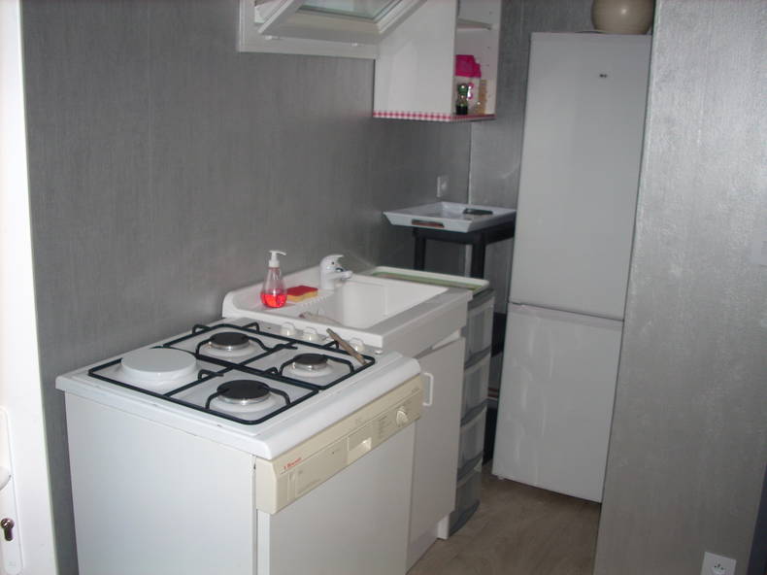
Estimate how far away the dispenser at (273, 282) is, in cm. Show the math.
Edge pixels: (273, 249), (273, 308)
True size ≈ 17.2 cm
Size in the image = 308 - 249 = 59 px
Focal length ≈ 820 px
Depth = focal length · true size / size in the image = 820 · 17.2 / 59 = 239.1 cm
